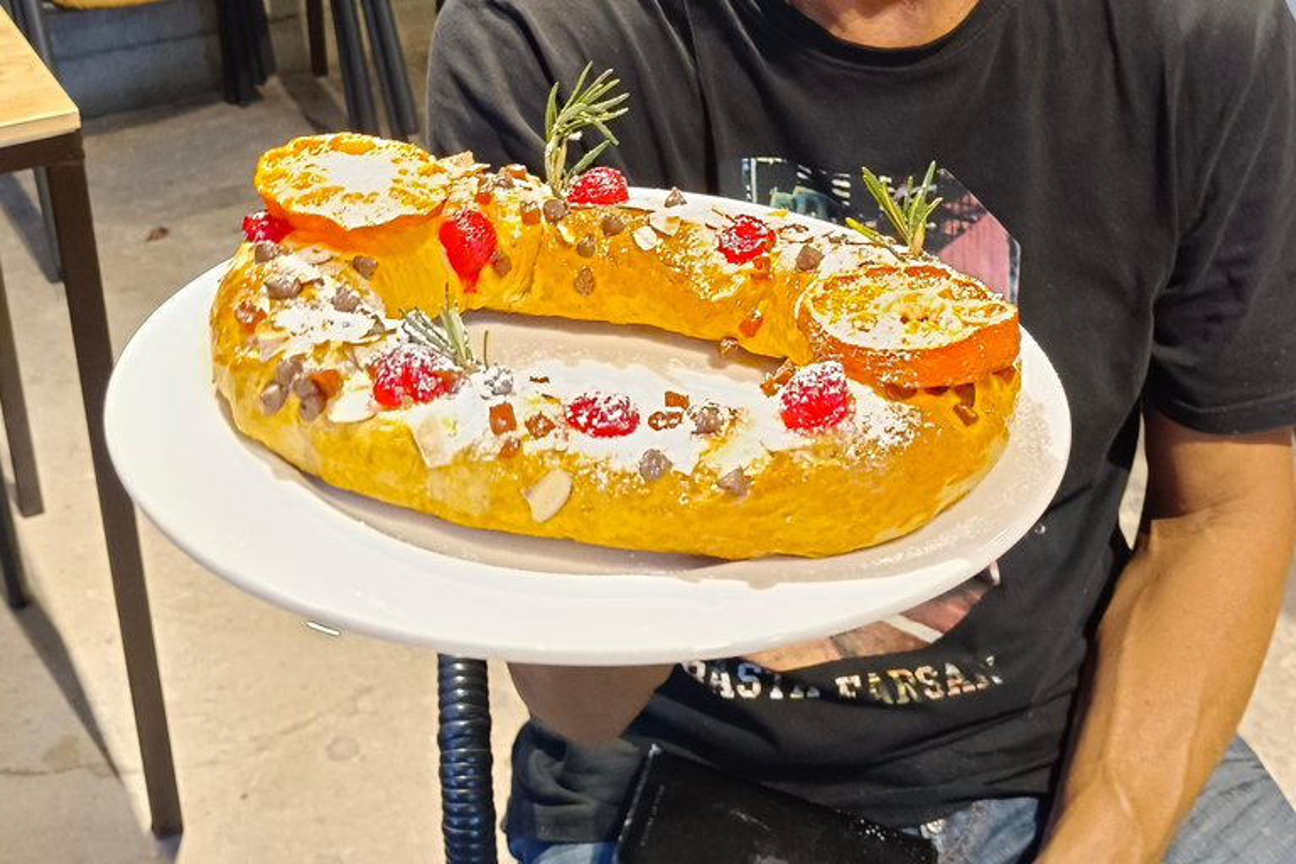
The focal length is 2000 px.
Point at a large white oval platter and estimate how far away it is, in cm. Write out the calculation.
Location: (510, 569)
Edges: (125, 481), (989, 562)
Size in pixels = √((989 − 125)² + (562 − 481)²) = 868 px
Actual size ≈ 28.5 cm
Distance from the camera = focal length × actual size ÷ size in pixels = 2000 × 28.5 ÷ 868 = 65.7 cm
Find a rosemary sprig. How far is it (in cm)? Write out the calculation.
Location: (576, 122)
Edges: (549, 186), (608, 70)
Size in pixels = √((608 − 549)² + (186 − 70)²) = 130 px
Actual size ≈ 5.2 cm
Distance from the camera = focal length × actual size ÷ size in pixels = 2000 × 5.2 ÷ 130 = 80.0 cm
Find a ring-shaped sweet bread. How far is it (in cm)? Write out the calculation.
Location: (596, 424)
Edges: (218, 296), (1008, 424)
Size in pixels = √((1008 − 218)² + (424 − 296)²) = 800 px
Actual size ≈ 28.5 cm
Distance from the camera = focal length × actual size ÷ size in pixels = 2000 × 28.5 ÷ 800 = 71.2 cm
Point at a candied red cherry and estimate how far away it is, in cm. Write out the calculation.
Location: (410, 375)
Edges: (373, 378), (454, 370)
Size in pixels = √((454 − 373)² + (378 − 370)²) = 81 px
Actual size ≈ 2.9 cm
Distance from the camera = focal length × actual size ÷ size in pixels = 2000 × 2.9 ÷ 81 = 71.6 cm
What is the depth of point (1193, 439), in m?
0.927
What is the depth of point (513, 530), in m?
0.690
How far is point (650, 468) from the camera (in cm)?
68.7
